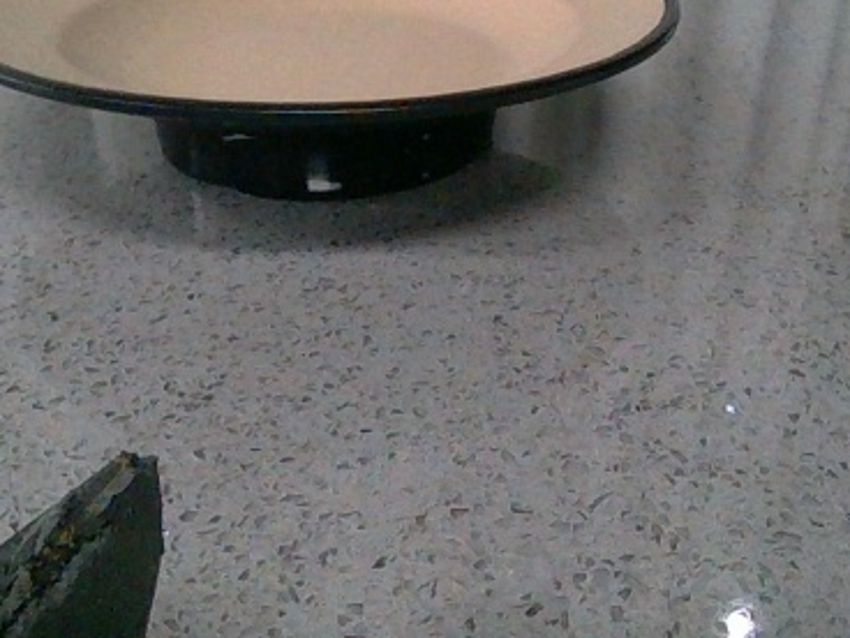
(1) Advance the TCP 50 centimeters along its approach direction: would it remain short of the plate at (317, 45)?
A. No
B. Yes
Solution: A
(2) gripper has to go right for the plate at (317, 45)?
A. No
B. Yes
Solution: A
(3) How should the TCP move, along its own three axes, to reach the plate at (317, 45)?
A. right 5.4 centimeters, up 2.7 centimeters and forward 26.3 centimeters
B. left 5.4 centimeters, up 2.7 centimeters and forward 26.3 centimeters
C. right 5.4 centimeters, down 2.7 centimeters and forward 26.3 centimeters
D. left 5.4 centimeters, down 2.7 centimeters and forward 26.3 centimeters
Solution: D
